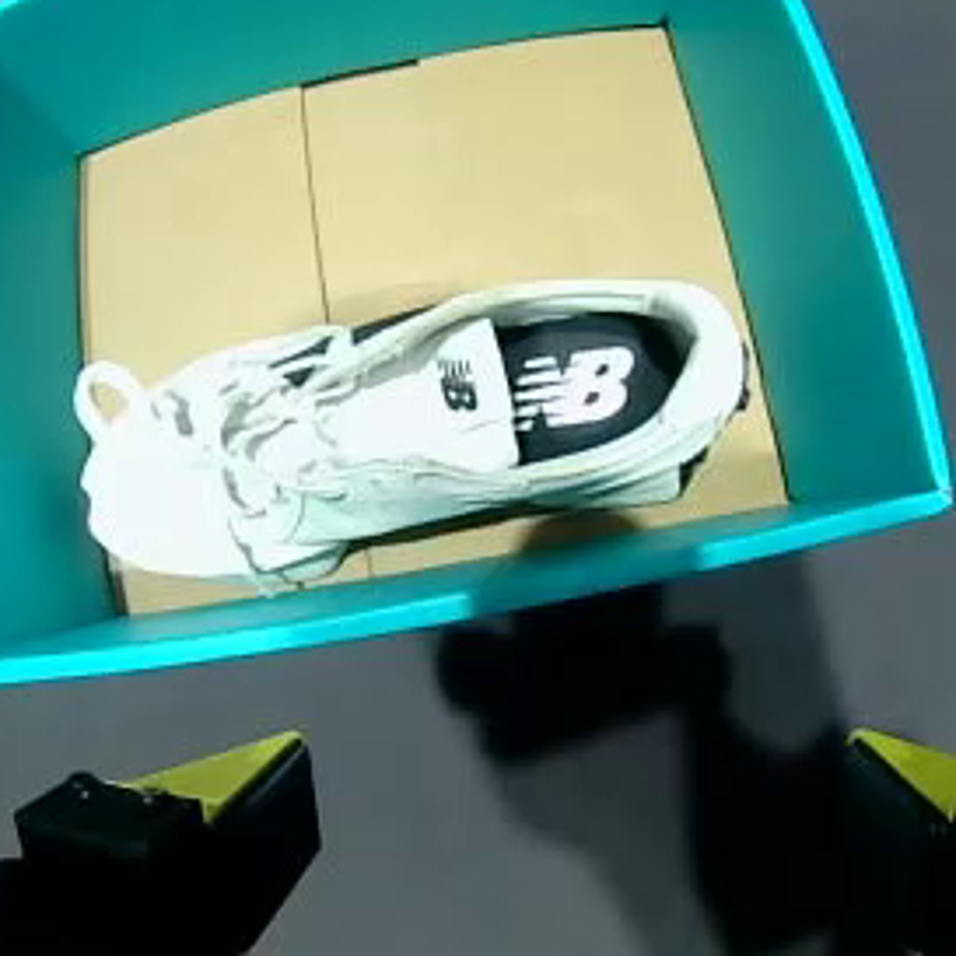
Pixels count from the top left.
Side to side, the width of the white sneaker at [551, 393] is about 72 millimeters.
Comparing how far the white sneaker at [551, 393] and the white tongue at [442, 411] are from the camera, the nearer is the white tongue.
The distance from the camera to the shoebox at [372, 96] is 357 millimeters.
